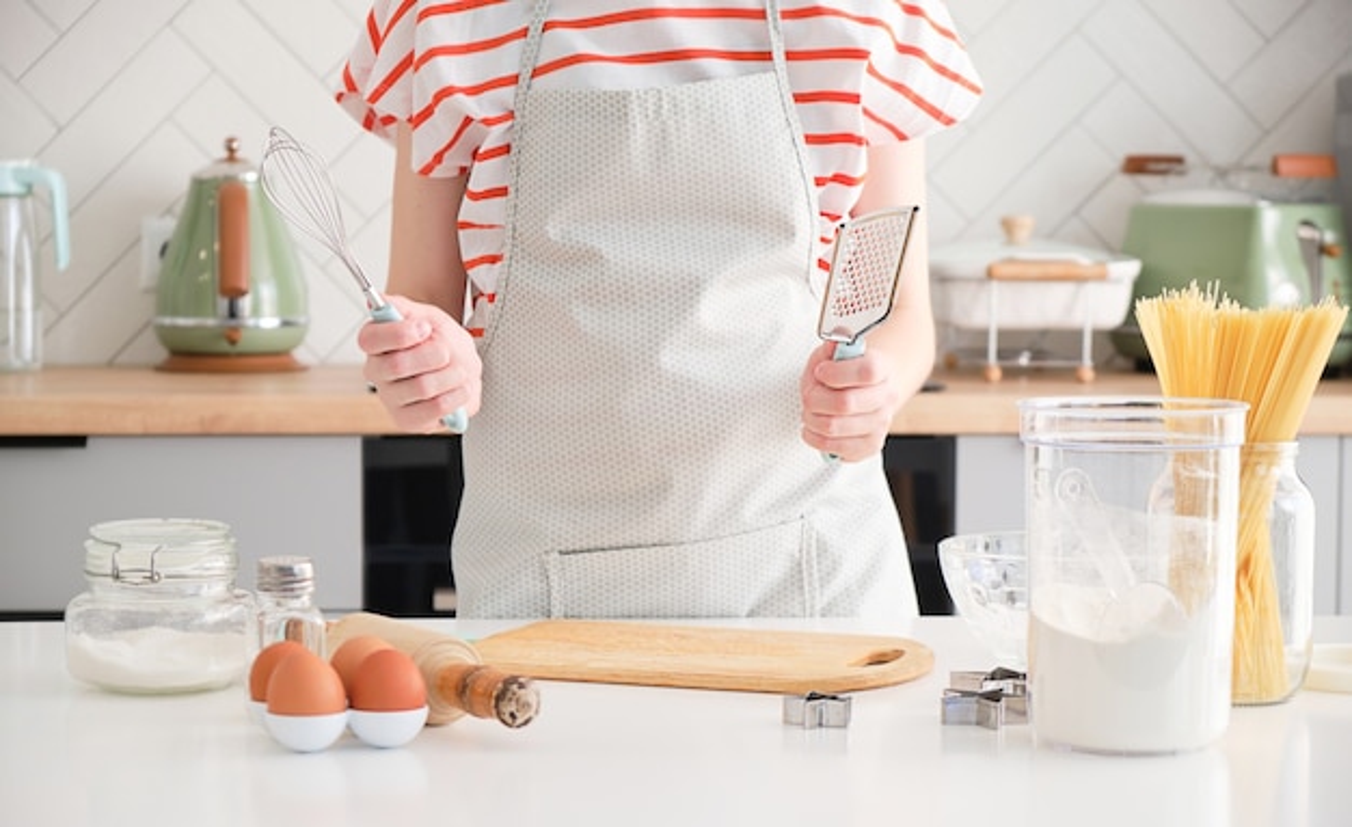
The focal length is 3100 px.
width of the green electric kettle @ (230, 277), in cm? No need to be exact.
approx. 16 centimeters
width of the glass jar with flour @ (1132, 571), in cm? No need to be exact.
approx. 11 centimeters
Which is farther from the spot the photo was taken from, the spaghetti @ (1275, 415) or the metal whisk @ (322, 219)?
the metal whisk
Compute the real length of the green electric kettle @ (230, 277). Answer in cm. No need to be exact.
approx. 26 centimeters
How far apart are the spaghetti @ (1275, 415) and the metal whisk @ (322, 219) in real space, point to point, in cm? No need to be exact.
approx. 75 centimeters
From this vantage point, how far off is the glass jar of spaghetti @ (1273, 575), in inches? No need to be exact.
approx. 69 inches
